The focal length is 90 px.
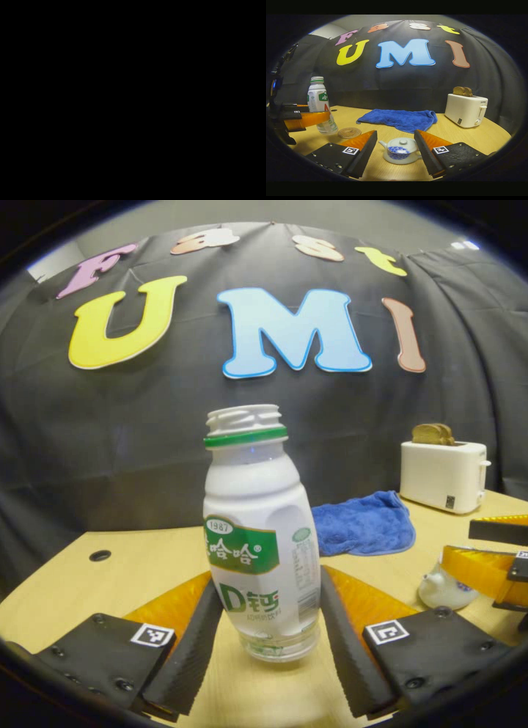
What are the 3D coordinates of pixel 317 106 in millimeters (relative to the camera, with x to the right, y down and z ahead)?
(-175, 17, 142)

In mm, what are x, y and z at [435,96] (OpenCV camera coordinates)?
(237, -17, 517)

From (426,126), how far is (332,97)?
985 mm

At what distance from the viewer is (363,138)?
10.5 centimetres

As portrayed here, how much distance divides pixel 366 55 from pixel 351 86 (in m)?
0.34

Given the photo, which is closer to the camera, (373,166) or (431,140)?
(431,140)

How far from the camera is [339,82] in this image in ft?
2.58

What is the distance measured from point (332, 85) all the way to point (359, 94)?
46.1 cm

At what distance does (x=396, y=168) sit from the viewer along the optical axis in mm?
125

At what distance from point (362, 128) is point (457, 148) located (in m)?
0.35

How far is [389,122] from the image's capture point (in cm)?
39.1

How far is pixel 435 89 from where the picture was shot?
0.51 meters

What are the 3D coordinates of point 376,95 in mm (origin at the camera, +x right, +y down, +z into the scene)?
(-148, -24, 660)

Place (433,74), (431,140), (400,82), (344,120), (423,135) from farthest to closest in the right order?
(400,82), (433,74), (344,120), (423,135), (431,140)

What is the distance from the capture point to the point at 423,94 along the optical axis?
1.776ft

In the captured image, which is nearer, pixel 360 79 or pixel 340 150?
pixel 340 150

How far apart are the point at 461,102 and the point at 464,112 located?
4.9 cm

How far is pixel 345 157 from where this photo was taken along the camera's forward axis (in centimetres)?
5.1

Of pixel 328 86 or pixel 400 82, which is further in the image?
pixel 328 86

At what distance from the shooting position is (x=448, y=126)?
1.082 ft

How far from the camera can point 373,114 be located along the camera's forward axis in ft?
1.54

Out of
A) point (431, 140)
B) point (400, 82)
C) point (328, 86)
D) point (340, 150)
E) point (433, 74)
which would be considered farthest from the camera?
point (328, 86)

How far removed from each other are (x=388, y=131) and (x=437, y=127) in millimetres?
202
